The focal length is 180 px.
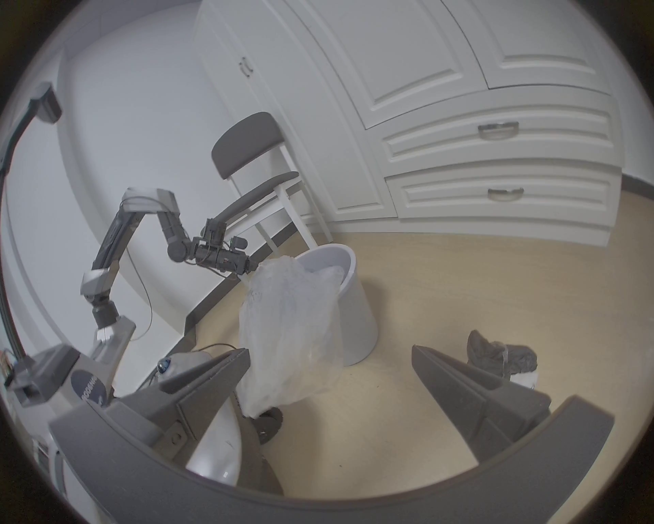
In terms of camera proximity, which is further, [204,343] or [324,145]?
[204,343]

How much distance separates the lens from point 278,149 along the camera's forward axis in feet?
2.792

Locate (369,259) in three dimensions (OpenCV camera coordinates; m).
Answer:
(0.174, -0.012, 0.716)

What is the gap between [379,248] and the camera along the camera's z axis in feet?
2.426

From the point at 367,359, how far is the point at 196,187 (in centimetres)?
132.7

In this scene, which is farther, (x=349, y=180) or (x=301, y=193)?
(x=301, y=193)

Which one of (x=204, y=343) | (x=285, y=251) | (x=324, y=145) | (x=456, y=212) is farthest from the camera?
(x=285, y=251)

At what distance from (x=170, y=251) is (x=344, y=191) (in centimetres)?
71.6

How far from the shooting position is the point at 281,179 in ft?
1.652

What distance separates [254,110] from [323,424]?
4.329 ft

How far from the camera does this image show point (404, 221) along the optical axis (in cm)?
69.3

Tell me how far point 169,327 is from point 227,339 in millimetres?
418

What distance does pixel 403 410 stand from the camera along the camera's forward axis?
10.53 inches

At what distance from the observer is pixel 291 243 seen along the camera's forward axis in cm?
133.4

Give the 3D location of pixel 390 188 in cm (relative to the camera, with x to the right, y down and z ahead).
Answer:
(24.3, -28.1, 62.0)

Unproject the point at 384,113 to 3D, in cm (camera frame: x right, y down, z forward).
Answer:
(17.8, -46.3, 43.4)

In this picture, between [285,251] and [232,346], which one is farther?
[285,251]

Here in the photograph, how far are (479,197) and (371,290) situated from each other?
46.1 centimetres

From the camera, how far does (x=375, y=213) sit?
2.503ft

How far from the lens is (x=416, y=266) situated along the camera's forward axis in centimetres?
55.6

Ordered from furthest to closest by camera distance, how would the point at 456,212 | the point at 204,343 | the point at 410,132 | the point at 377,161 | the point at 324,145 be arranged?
the point at 204,343
the point at 324,145
the point at 377,161
the point at 456,212
the point at 410,132

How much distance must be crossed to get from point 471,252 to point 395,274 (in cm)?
26.6

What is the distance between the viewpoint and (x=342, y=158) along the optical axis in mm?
665
